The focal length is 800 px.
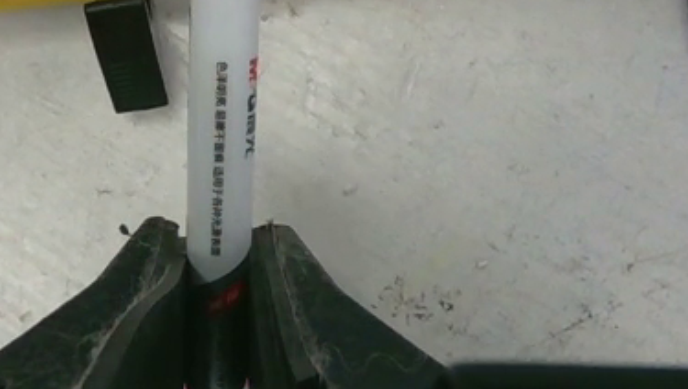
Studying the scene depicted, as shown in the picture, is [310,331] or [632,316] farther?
[632,316]

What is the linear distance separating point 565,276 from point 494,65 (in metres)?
0.055

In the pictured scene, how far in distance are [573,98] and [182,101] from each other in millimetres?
97

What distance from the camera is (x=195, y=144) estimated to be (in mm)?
115

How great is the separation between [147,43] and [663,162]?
129 millimetres

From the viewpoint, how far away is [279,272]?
11.1 cm

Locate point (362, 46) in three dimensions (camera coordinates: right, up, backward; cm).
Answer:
(0.4, 3.7, -20.0)

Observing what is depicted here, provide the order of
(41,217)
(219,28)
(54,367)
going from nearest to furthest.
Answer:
(54,367) → (219,28) → (41,217)

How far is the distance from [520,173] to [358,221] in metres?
0.042

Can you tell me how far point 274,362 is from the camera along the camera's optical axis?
8.5 centimetres

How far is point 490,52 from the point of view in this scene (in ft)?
0.667

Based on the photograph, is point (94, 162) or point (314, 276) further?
point (94, 162)

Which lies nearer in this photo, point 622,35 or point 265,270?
point 265,270

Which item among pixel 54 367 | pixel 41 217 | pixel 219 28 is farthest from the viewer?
pixel 41 217

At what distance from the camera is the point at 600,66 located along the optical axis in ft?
0.675

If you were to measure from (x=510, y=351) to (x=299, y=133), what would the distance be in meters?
0.075

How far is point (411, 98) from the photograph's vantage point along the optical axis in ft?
0.662

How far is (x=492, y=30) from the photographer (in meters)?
0.203

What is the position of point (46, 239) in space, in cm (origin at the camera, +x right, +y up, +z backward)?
(-7.5, -1.2, -19.5)

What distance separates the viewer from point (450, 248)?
0.204m

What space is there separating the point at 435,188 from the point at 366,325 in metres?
0.112

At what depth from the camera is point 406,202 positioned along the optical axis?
0.203m

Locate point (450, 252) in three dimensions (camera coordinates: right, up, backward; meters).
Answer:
(0.026, -0.014, -0.204)
